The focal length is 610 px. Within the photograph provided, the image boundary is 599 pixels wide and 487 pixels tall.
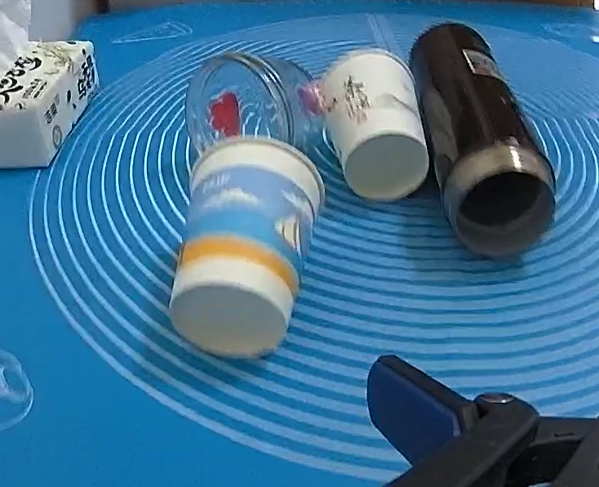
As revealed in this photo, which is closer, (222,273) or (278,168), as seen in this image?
(222,273)

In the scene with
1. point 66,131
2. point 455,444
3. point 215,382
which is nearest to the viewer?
point 455,444

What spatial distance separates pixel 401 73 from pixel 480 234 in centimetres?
12.4

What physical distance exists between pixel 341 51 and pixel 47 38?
1.035ft

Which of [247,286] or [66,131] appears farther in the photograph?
[66,131]

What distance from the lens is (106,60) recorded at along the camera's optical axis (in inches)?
22.05

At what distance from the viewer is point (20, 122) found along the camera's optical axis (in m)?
0.376

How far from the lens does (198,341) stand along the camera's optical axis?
0.861 feet

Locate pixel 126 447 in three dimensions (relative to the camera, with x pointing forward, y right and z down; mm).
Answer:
(230, -67, 83)

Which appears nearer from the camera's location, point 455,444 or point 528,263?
point 455,444

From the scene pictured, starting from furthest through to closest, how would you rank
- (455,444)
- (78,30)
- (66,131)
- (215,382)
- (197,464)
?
(78,30) > (66,131) > (215,382) > (197,464) > (455,444)

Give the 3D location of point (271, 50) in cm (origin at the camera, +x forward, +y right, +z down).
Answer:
(55.9, -2.3, -18.2)

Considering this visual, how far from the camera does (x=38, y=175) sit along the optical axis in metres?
0.392

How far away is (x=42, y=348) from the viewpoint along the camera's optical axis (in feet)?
0.889

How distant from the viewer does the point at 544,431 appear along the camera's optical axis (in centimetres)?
9.6

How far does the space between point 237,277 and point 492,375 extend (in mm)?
122

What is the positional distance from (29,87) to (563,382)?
1.235ft

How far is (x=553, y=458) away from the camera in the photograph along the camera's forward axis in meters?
0.093

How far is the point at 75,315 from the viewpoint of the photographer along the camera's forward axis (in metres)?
0.288

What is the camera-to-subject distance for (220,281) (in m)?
0.239

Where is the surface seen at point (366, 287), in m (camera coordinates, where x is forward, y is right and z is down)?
(0.306, 0.034, 0.022)

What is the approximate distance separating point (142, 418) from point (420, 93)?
26.9 centimetres

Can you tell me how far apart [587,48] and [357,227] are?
0.406 metres
